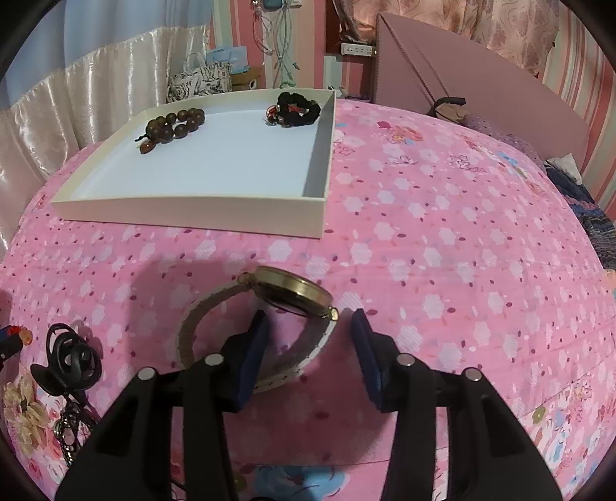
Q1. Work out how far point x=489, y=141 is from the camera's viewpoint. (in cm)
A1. About 28.3 cm.

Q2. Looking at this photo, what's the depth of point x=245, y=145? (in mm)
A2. Close to 236 mm.

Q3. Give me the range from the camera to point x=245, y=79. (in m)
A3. Around 0.763 m.

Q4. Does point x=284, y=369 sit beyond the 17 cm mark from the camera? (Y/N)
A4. N

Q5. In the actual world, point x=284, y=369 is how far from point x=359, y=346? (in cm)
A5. Just about 3.6 cm.

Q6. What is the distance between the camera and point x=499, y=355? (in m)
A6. It's about 0.103 m away.

